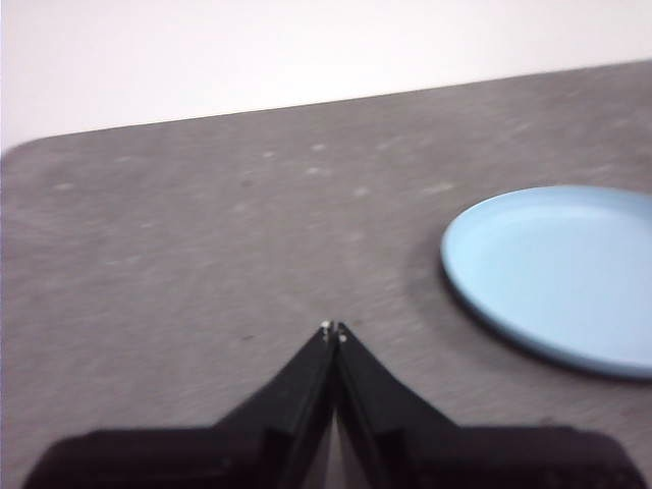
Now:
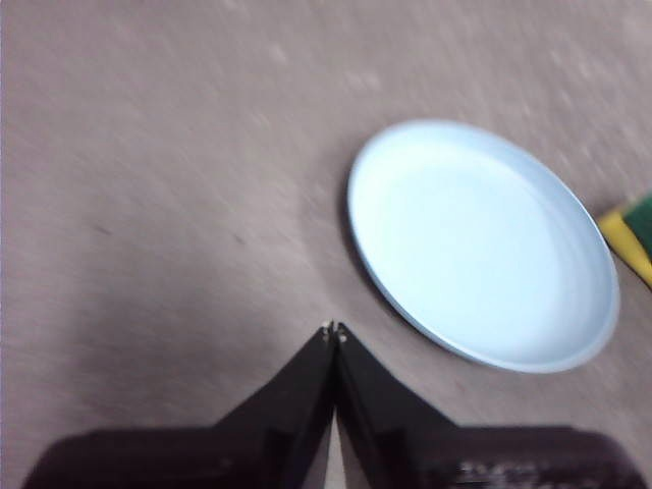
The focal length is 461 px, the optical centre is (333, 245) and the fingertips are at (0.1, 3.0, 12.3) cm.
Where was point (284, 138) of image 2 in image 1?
[379, 243]
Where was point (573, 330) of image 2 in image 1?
out of view
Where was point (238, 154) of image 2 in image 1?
[343, 263]
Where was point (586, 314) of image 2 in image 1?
out of view
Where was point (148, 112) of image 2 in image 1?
[268, 253]
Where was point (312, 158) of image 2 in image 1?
[406, 251]
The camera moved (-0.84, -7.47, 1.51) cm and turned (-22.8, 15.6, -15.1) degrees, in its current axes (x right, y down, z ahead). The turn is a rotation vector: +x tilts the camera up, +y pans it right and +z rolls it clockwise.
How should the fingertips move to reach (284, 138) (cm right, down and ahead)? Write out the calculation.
Same point in image 1: (379, 243)
Lens distortion: small
Without the rotation = (379, 243) rotated by (22.8, -15.6, 15.1) degrees = (276, 45)
Disparity in y = 45 - 138 = -93 px
Pixels from centre = 45 - 245 = -200 px
Depth = (focal length * move down - pixels from centre * move ahead) / disparity = (461 * (-7.47) - (-200) * 1.51) / (-93) = (-3443.67 - (-302)) / (-93) = -3141.67 / (-93) = 33.8 cm
Right of the camera = (x - centre x) * depth / focal length = (284 - 333) * 33.8 / 461 = -3.6 cm
Down from the camera = (y - centre y) * depth / focal length = (138 - 245) * 33.8 / 461 = -7.8 cm
Offset = (right, down, depth) - fingertips = (-3.6, -7.8, 33.8) - (0.1, 3.0, 12.3) = (-3.7, -10.8, 21.5) cm
Between the fingers? no
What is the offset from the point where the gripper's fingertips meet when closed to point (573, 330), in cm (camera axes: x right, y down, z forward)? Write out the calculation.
Same point in image 1: out of view, so can't triangulate
Depth ≈ 30.8 cm
Right of the camera ≈ 15.8 cm
Down from the camera ≈ 5.7 cm
Offset = (right, down, depth) - fingertips = (15.8, 5.7, 30.8) - (0.1, 3.0, 12.3) = (15.7, 2.7, 18.5) cm
Between the fingers? no
